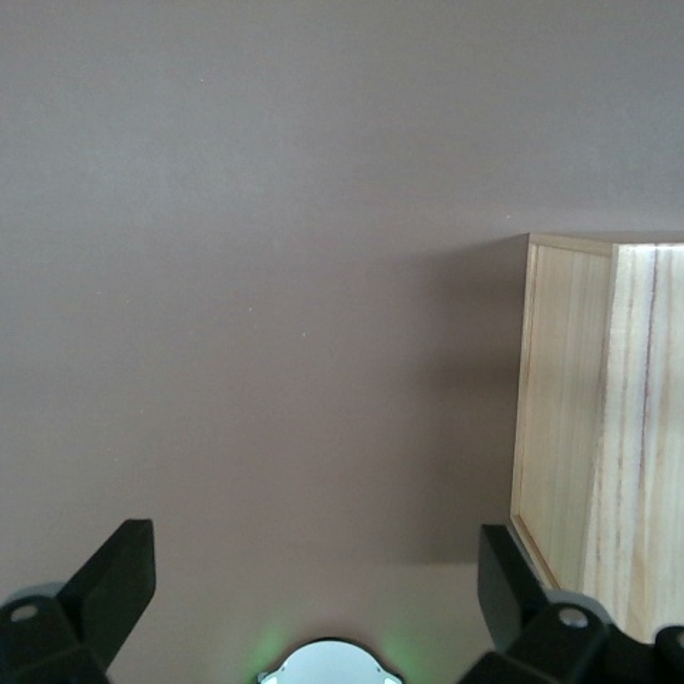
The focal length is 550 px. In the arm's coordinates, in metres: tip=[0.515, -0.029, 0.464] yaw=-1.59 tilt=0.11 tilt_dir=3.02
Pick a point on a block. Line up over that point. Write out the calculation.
Block: at (659, 473)
Where the gripper would land: (347, 322)
Offset right in the picture ≈ 0.252 m
Offset up in the picture ≈ -0.095 m
Picture right, in the arm's axes = (cos(yaw), sin(yaw)) = (cos(-1.59), sin(-1.59)) = (-0.019, -1.000)
Picture up, in the arm's axes = (-sin(yaw), cos(yaw)) = (1.000, -0.019)
Move = offset right * picture right + offset up * picture up = 0.252 * (-0.019, -1.000) + (-0.095) * (1.000, -0.019) = (-0.100, -0.250) m
Target = tip + move = (0.515, -0.029) + (-0.100, -0.250) = (0.415, -0.279) m
Distance to move = sqrt((-0.100)^2 + (-0.250)^2) = 0.269 m
Already lined up (within 0.02 m)? 0.269 >= 0.02, so no
